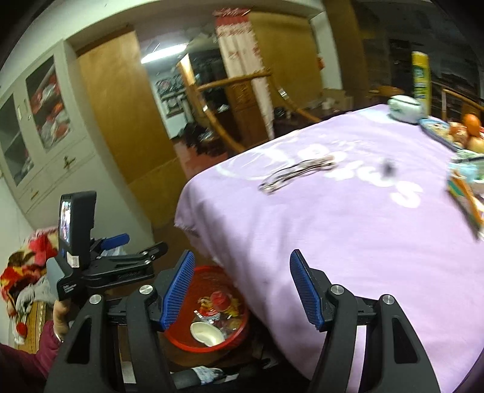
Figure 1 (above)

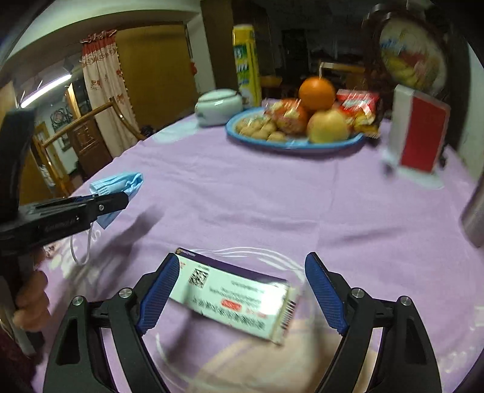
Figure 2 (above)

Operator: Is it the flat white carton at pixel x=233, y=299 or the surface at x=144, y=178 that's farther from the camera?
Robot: the surface at x=144, y=178
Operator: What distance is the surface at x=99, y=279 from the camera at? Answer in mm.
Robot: 157 mm
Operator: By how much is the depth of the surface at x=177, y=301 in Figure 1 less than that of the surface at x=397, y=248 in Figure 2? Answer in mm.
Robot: 59 mm
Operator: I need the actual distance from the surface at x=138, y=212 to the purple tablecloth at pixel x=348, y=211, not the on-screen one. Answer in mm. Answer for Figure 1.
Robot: 1531 mm
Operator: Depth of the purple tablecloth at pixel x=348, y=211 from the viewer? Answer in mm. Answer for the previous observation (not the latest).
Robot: 205 mm
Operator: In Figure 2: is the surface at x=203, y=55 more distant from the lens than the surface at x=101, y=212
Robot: yes
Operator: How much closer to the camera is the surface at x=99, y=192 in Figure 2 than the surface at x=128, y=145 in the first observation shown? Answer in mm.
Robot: 1130 mm
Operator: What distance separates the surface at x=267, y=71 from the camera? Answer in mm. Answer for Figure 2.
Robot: 2495 mm
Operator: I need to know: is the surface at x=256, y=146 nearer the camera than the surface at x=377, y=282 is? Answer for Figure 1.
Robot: no
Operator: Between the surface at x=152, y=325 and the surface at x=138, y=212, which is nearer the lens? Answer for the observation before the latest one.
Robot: the surface at x=152, y=325
